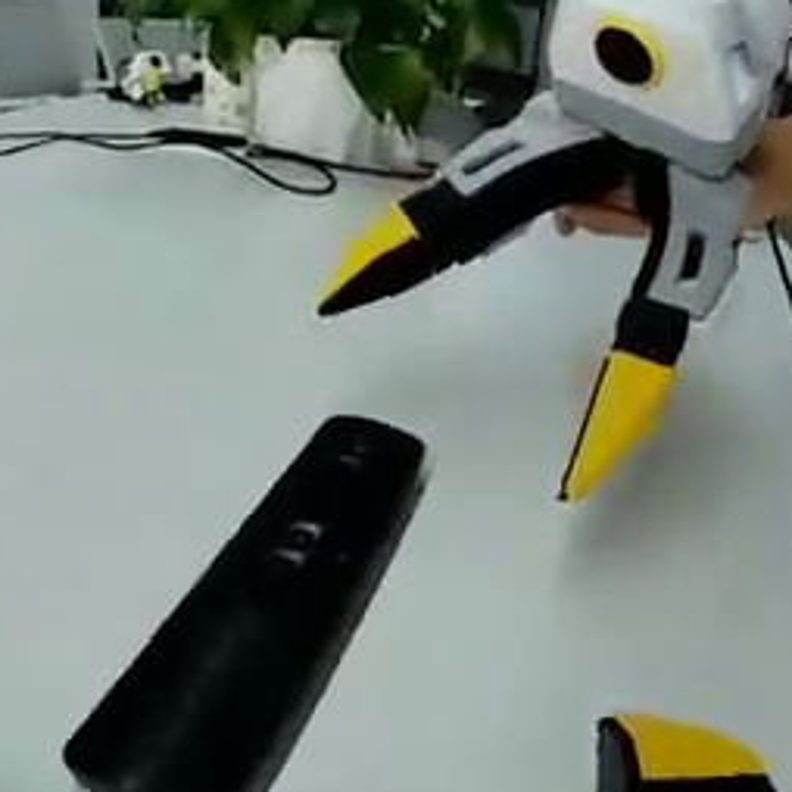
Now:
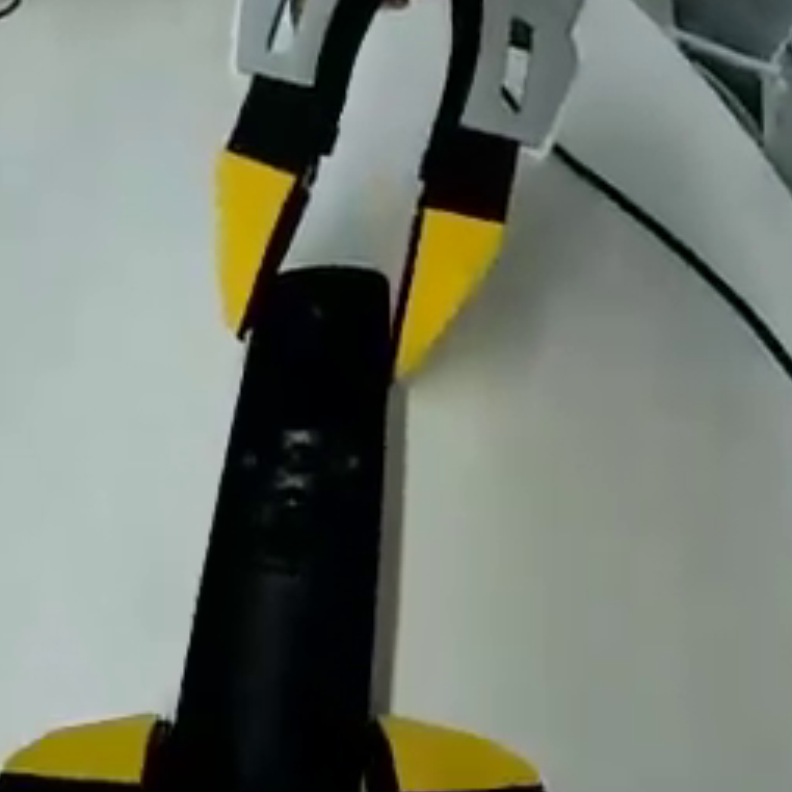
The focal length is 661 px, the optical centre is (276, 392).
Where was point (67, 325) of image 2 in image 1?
[571, 572]
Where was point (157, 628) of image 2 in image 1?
out of view
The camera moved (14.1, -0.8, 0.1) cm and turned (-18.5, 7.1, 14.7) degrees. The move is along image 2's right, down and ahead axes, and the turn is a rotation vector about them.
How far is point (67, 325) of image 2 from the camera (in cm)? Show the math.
Same point in image 1: (571, 572)
Lens distortion: too large to triangulate
Depth ≈ 20.5 cm
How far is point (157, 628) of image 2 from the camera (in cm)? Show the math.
Same point in image 1: out of view, so can't triangulate
Depth ≈ 14.3 cm
